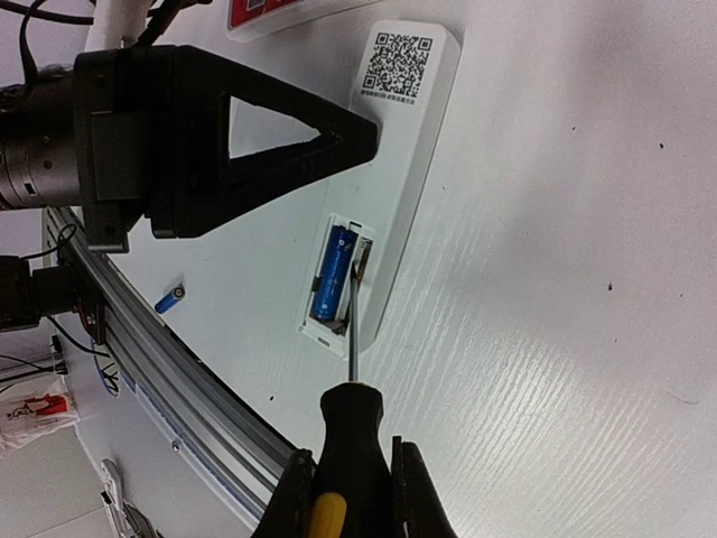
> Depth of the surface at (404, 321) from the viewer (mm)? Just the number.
174
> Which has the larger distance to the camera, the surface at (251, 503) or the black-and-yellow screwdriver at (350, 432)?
surface at (251, 503)
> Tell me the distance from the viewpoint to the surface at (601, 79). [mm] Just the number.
110
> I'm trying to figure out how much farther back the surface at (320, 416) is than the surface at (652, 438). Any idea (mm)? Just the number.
103
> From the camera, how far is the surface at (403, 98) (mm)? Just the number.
137
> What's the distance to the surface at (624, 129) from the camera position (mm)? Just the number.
109
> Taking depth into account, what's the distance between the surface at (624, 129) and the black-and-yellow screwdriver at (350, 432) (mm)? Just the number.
136
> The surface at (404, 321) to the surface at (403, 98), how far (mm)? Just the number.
97
